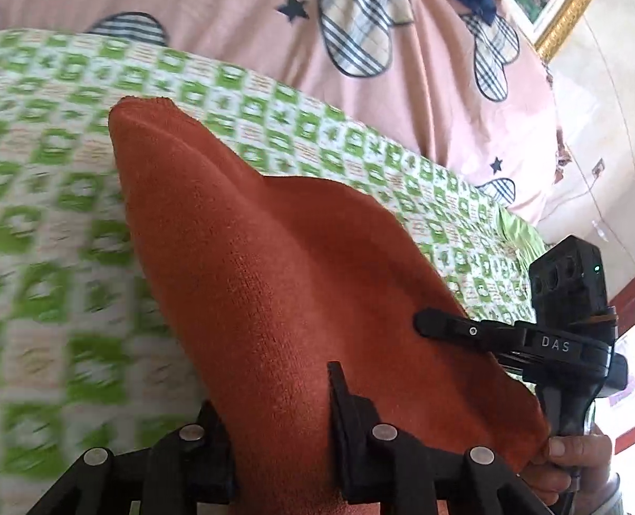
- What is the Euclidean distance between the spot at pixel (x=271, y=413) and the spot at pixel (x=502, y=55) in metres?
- about 0.738 meters
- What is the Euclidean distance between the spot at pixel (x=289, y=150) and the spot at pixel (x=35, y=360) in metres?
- about 0.358 meters
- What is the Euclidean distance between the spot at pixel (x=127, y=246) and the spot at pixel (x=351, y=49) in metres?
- about 0.409 meters
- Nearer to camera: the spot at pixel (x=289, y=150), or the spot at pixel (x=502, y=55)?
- the spot at pixel (x=289, y=150)
